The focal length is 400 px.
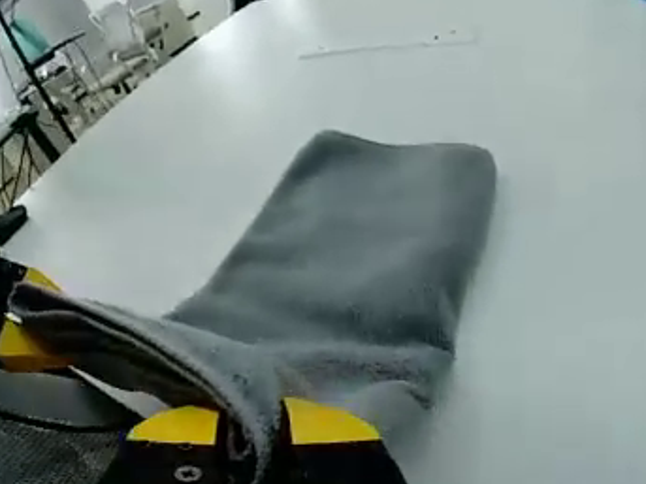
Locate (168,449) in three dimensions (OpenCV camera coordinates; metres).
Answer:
(-0.032, 0.047, 0.076)

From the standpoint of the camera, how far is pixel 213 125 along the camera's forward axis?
537mm

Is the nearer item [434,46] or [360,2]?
[434,46]

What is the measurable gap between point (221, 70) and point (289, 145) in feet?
1.295

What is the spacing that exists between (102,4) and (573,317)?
5279 millimetres

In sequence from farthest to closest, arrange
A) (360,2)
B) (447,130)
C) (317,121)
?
1. (360,2)
2. (317,121)
3. (447,130)

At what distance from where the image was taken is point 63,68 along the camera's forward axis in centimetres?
193.9

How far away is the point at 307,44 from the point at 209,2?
3.402 meters

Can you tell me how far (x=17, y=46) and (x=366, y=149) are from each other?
2066 mm

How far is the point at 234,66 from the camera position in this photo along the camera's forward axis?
70.5 centimetres

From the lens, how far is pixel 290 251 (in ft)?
0.991

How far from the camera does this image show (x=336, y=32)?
67.8cm

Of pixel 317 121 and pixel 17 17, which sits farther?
pixel 17 17

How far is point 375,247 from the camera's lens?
0.910 feet

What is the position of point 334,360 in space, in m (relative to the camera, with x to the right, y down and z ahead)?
(0.008, 0.065, 0.213)

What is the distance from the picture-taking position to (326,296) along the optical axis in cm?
25.7

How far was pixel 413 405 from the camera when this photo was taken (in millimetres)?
199

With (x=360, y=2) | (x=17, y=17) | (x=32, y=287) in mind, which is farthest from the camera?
(x=17, y=17)

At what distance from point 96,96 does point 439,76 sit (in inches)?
122.04

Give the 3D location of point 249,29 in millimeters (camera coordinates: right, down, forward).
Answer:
(-167, -542, 898)

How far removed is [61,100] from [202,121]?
7.317 ft

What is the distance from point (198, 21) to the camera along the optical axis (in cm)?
363.1

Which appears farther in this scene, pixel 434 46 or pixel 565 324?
pixel 434 46
